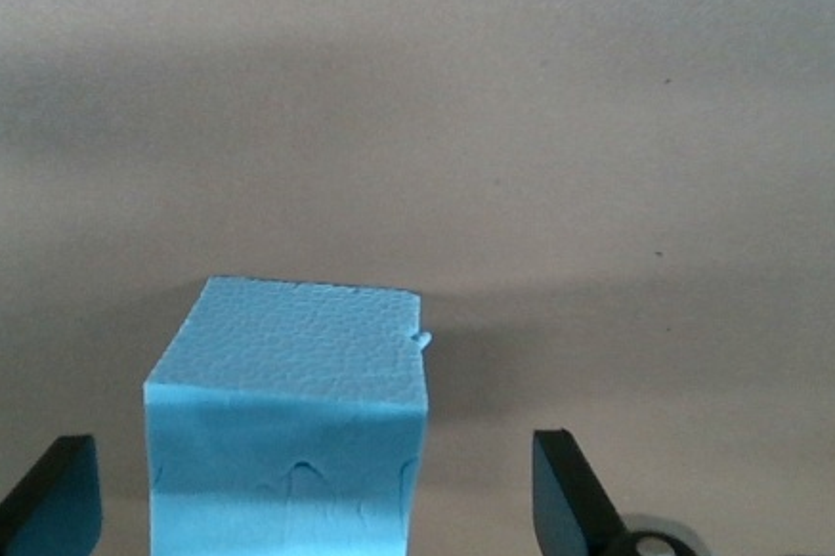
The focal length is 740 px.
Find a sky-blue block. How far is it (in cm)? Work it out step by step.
Pixel: (287, 404)
Edge pixels: (147, 445), (418, 466)
Apparent size = sqrt((418 - 147)^2 + (466 - 445)^2) = 272 px
Actual size ≈ 5.4 cm
Depth = focal length * actual size / apparent size = 740 * 5.4 / 272 = 14.7 cm
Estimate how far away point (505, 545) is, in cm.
22.6
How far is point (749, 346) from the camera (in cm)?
20.5
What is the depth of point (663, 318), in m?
0.20
